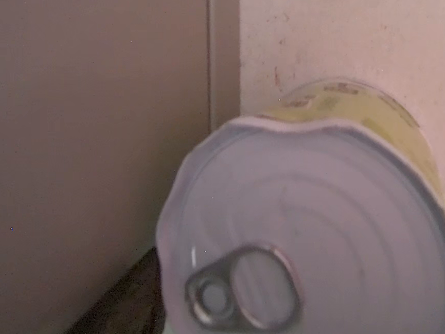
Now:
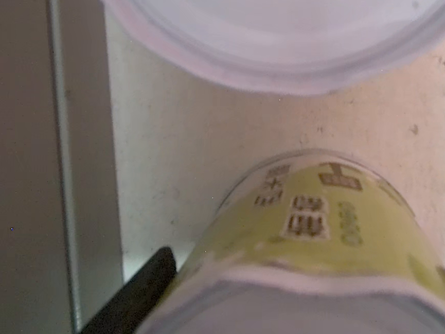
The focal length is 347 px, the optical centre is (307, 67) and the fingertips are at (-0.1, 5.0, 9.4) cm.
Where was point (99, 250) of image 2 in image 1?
[226, 55]
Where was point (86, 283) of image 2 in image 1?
[217, 76]
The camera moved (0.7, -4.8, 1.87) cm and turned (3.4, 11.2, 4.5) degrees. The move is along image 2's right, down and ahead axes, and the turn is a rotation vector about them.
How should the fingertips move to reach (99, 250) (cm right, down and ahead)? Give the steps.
In image 1: (226, 55)
Lens distortion: small
Corrected for the turn = (226, 55) rotated by (-3.4, -11.2, -4.5) degrees = (150, 85)
Disparity in y = 85 - 250 = -165 px
Pixels from centre = 85 - 67 = 18 px
Depth = (focal length · move down - pixels from centre · move ahead) / disparity = (347 · (-4.8) - 18 · 1.87) / (-165) = (-1665.6 - 33.66) / (-165) = -1699.26 / (-165) = 10.3 cm
Right of the camera ≈ -6.2 cm
Down from the camera ≈ 5.1 cm
From the fingertips = (right, down, depth) - fingertips = (-6.2, 5.1, 10.3) - (-0.1, 5.0, 9.4) = (-6.1, 0.1, 0.9) cm
Is that point where the fingertips would close? no
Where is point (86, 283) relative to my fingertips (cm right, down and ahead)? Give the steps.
In image 1: (217, 76)
Lens distortion: small
Corrected for the turn = (217, 76) rotated by (-3.4, -11.2, -4.5) degrees = (141, 109)
Disparity in y = 109 - 283 = -174 px
Pixels from centre = 109 - 67 = 42 px
Depth = (focal length · move down - pixels from centre · move ahead) / disparity = (347 · (-4.8) - 42 · 1.87) / (-174) = (-1665.6 - 78.54) / (-174) = -1744.14 / (-174) = 10.0 cm
Right of the camera ≈ -6.3 cm
Down from the camera ≈ 5.8 cm
From the fingertips = (right, down, depth) - fingertips = (-6.3, 5.8, 10.0) - (-0.1, 5.0, 9.4) = (-6.2, 0.8, 0.6) cm
Is that point where the fingertips would close? no
